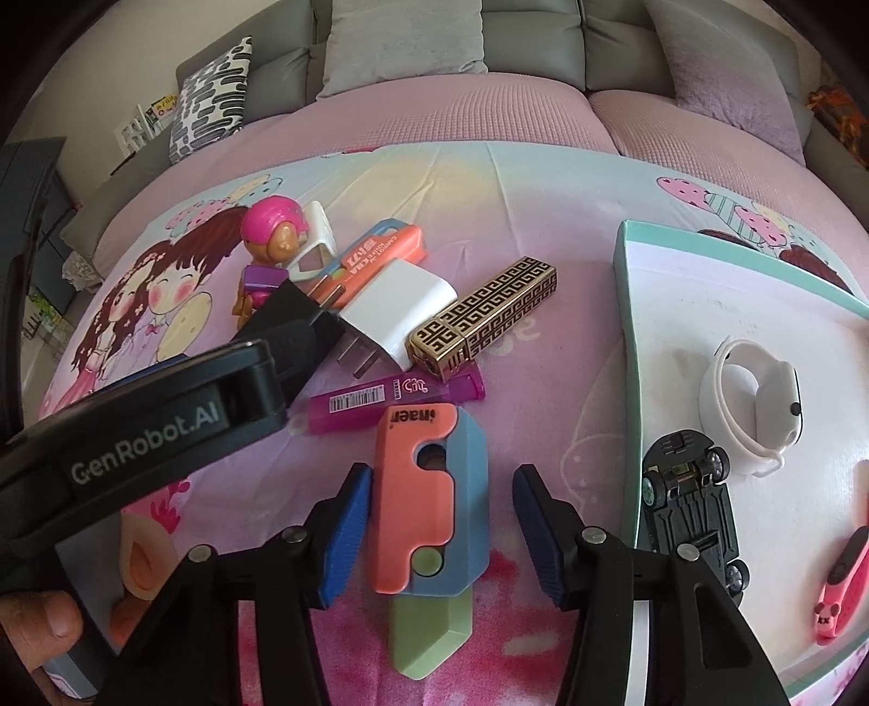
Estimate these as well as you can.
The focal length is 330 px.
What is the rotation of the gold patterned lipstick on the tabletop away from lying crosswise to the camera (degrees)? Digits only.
42
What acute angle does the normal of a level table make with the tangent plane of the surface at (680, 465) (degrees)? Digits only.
89
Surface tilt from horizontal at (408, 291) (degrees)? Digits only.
6
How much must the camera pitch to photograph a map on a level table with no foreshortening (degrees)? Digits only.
34
